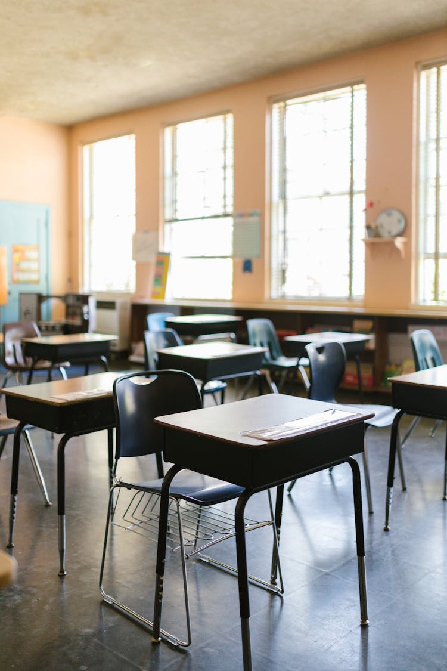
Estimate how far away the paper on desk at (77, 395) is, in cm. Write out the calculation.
Opposite edges: (53, 399), (112, 391)
Actual size ≈ 26.7 cm
Size in pixels = √((112 - 53)² + (399 - 391)²) = 60 px
Focal length ≈ 640 px
Distance = focal length · actual size / size in pixels = 640 · 26.7 / 60 = 284.8 cm
